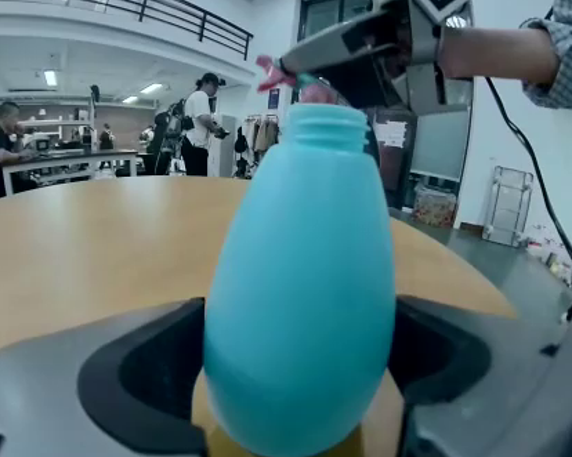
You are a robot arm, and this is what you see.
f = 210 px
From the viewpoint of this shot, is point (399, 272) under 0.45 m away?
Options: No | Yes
Yes
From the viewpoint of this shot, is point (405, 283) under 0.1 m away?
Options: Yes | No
No
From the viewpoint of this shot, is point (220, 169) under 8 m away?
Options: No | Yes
Yes
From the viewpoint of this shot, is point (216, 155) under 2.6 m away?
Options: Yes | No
No
